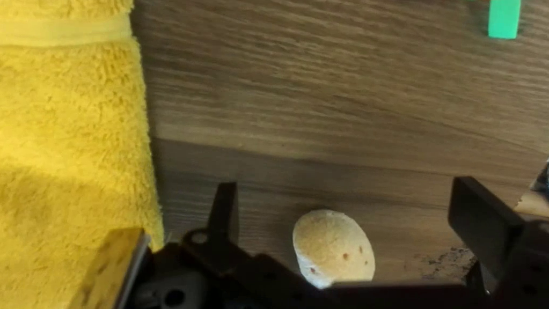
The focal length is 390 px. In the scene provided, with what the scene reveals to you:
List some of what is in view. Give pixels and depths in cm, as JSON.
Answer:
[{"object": "potato", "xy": [334, 246], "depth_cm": 20.6}]

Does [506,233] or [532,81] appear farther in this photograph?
[532,81]

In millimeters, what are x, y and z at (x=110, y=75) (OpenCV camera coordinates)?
(-60, -29, 147)

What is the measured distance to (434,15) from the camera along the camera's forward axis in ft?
0.541

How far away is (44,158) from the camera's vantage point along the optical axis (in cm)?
16.2

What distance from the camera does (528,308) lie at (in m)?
0.078

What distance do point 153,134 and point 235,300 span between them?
0.344 ft

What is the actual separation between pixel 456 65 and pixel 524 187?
10.3cm

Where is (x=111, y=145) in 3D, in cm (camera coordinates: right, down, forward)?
(-6.6, -0.4, 16.1)

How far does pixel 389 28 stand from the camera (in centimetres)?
16.5

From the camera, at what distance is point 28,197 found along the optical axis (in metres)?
0.168

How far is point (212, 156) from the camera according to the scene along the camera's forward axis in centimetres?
18.8

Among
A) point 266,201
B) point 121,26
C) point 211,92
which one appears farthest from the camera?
point 266,201

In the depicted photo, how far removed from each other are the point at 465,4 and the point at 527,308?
0.132 metres

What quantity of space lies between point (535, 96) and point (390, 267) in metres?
0.131

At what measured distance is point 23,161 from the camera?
0.534 ft

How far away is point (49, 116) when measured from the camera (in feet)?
0.500

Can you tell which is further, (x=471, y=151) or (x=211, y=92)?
(x=471, y=151)
